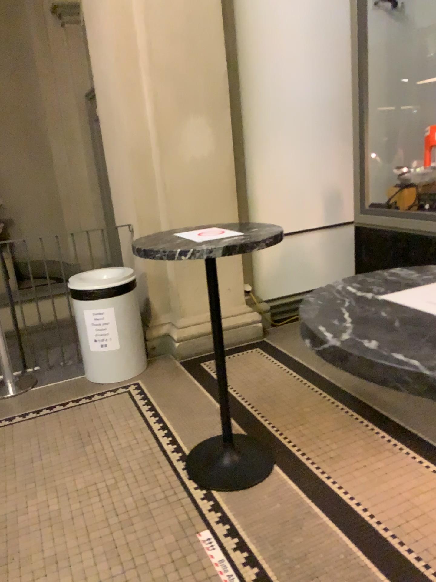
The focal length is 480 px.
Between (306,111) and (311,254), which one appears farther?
(311,254)

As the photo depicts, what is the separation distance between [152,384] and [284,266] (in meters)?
1.63

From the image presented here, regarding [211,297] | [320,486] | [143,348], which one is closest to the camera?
[320,486]

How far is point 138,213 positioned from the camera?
353 cm

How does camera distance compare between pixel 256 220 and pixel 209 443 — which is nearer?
pixel 209 443

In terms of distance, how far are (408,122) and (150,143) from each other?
2588mm

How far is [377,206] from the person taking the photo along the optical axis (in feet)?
9.93

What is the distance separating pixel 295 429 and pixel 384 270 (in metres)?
1.58

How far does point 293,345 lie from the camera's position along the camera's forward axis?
142 inches

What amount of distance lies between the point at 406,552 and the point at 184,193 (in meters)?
2.52

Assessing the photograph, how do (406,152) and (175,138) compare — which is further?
(406,152)

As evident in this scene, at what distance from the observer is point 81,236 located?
3.60 m

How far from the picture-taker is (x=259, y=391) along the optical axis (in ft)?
9.80

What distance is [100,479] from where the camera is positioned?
2266 mm

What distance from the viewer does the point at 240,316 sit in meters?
3.83

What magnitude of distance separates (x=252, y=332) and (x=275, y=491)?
1.78 m

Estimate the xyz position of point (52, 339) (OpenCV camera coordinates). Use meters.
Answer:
(-1.26, 0.41, 3.64)

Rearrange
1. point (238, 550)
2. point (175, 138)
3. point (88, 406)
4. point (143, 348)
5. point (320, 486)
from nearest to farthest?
point (238, 550), point (320, 486), point (88, 406), point (175, 138), point (143, 348)

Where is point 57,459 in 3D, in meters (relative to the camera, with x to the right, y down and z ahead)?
(-0.83, 0.90, 2.46)

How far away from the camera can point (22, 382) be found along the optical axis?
3.41 metres

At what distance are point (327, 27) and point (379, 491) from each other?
3554mm

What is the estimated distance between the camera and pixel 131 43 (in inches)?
124

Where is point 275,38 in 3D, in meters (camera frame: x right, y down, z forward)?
(0.45, -1.92, 3.74)
